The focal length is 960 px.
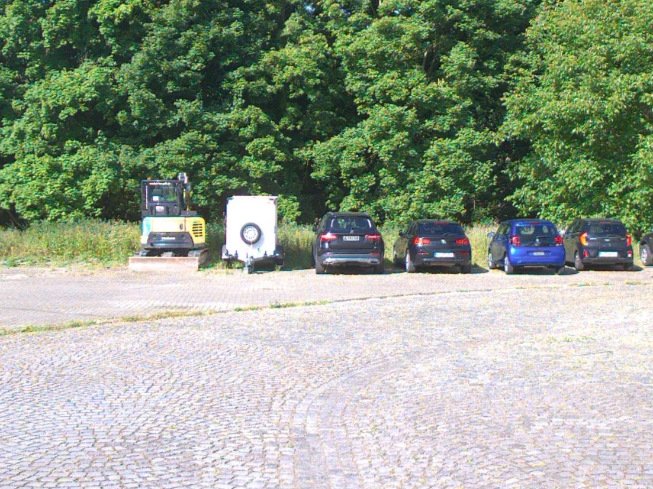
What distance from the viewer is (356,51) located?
3876cm

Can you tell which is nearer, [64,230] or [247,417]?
[247,417]

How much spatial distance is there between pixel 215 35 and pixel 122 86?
412 centimetres

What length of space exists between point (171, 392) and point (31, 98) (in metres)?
31.5

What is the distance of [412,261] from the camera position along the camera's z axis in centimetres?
2632

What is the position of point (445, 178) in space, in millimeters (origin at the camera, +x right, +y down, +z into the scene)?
(5532, -2932, 44274)

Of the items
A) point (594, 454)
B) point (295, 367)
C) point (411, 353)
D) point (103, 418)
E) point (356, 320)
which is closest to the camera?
point (594, 454)

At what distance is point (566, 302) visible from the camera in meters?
17.7

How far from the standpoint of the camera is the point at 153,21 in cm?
3744

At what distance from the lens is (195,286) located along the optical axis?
2299 cm

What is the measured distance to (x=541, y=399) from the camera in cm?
794

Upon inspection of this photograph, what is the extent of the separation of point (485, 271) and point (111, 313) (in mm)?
13505

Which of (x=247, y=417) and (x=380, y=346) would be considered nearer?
(x=247, y=417)

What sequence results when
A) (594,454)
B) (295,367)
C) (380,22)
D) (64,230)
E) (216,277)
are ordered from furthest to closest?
1. (380,22)
2. (64,230)
3. (216,277)
4. (295,367)
5. (594,454)

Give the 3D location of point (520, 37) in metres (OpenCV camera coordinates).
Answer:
(8.45, -8.58, 41.36)

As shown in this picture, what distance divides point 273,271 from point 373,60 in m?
14.7

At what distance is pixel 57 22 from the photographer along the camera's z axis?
37334 millimetres

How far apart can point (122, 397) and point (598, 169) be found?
1195 inches

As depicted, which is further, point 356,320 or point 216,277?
point 216,277

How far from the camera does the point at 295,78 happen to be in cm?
3914

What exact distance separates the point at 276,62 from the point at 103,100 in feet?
23.4

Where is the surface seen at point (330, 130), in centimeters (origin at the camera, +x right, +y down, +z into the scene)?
(19, -460, 4035)

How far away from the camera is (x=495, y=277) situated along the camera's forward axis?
24889 mm
